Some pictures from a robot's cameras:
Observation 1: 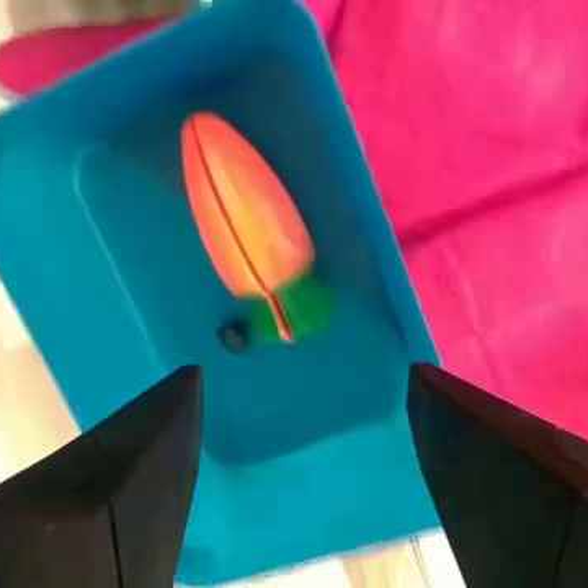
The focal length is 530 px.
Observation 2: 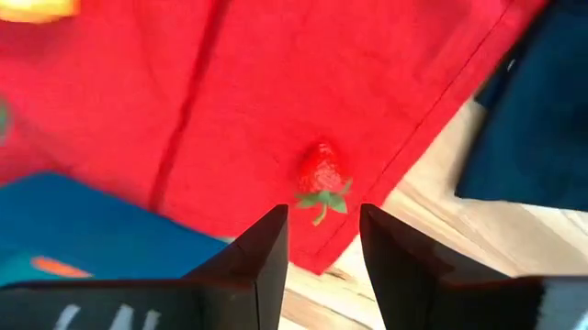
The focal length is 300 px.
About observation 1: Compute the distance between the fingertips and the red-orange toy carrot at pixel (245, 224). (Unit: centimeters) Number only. 9.6
